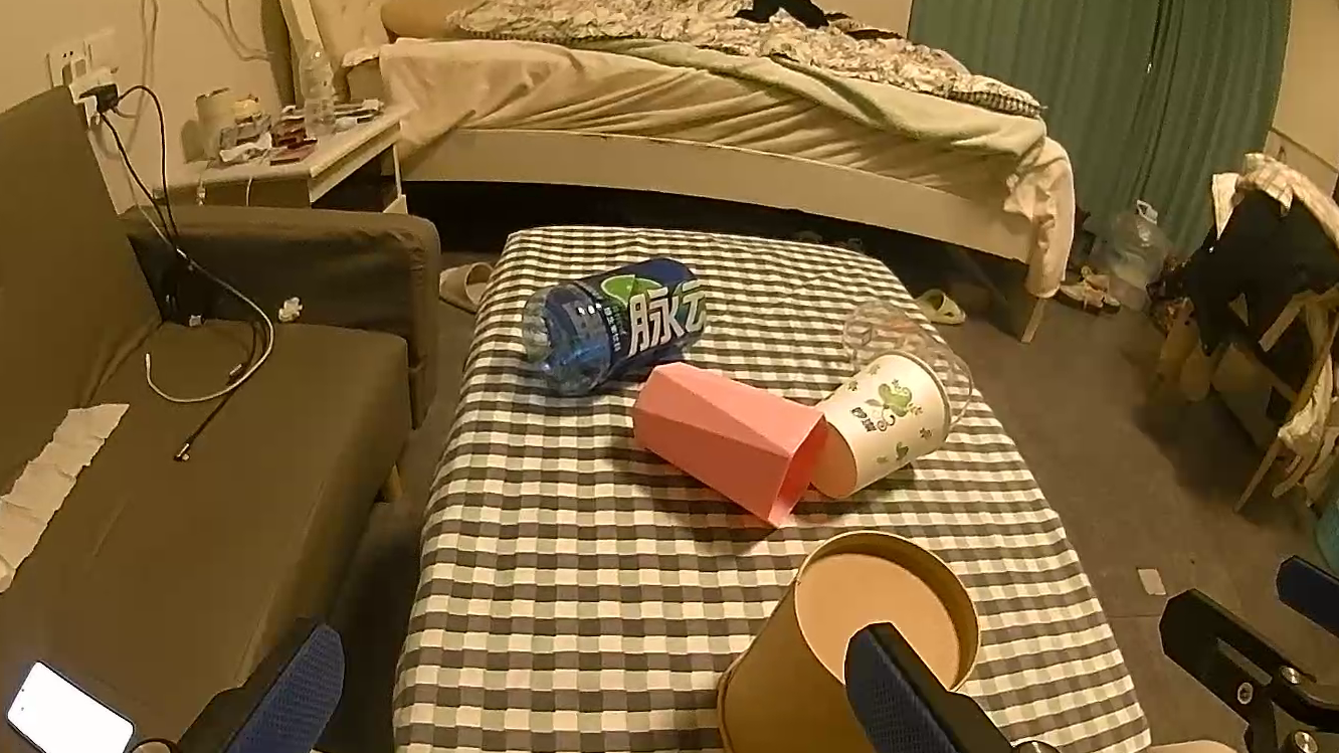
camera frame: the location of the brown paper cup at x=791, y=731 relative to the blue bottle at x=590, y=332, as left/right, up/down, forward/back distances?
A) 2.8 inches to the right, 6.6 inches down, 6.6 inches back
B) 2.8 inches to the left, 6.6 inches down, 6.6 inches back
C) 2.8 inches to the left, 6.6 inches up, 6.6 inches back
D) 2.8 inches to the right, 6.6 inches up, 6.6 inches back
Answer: A
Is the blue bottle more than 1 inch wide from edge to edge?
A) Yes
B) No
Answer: A
